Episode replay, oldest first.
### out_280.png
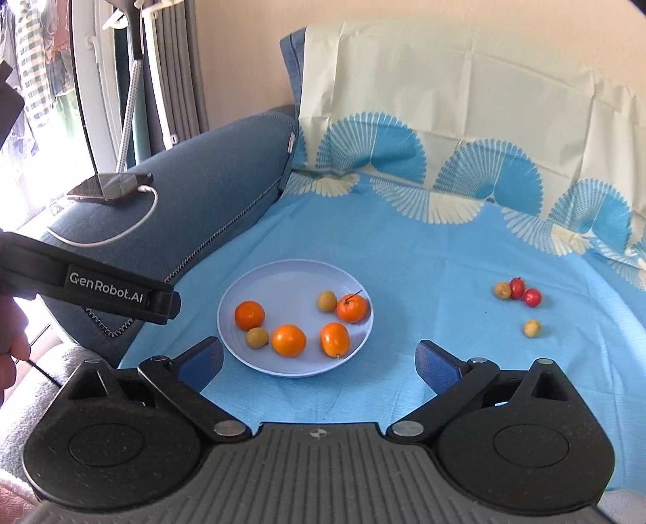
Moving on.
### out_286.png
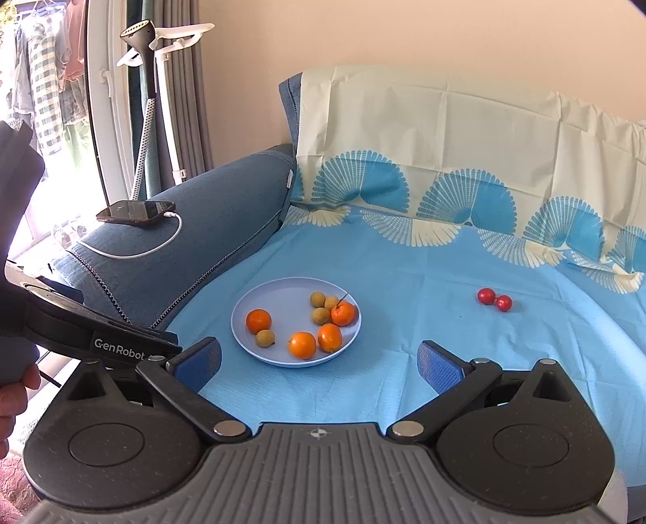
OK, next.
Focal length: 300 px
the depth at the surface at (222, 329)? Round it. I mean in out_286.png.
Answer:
About 46 cm.
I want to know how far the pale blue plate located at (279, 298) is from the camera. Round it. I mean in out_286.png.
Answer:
52 cm, roughly.
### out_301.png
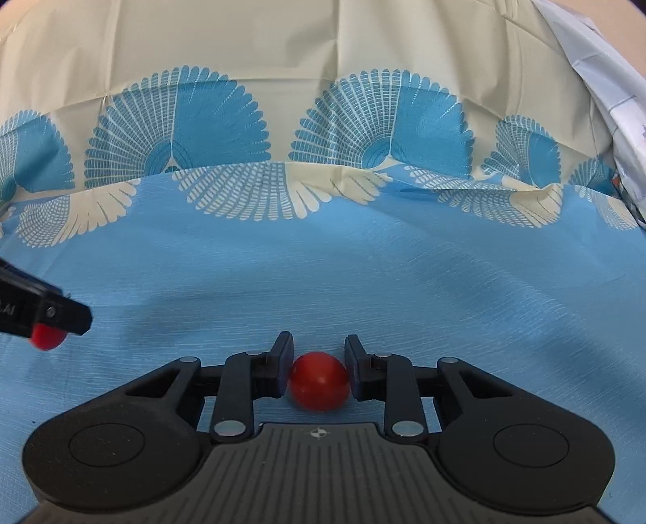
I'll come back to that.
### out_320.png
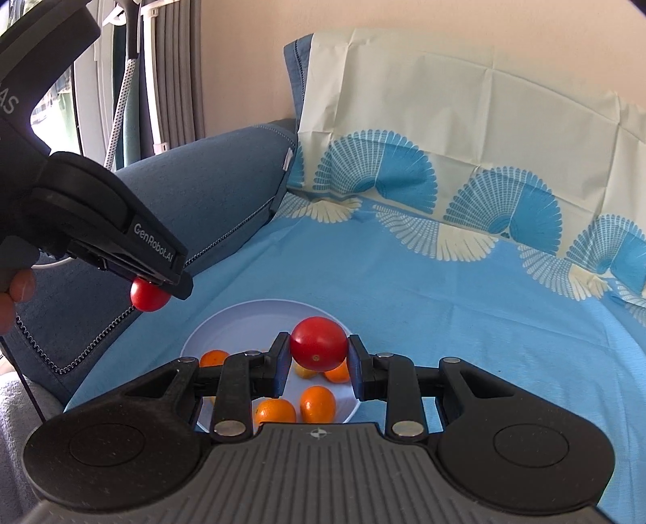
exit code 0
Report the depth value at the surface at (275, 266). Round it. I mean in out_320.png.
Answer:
47 cm or so.
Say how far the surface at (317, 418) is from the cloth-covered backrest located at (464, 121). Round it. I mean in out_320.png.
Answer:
roughly 57 cm
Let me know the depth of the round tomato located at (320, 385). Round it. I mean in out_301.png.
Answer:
Maybe 12 cm.
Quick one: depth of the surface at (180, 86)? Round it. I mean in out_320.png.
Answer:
It's about 78 cm away.
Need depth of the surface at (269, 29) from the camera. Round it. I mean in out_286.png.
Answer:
The camera is 79 cm from the surface at (269, 29).
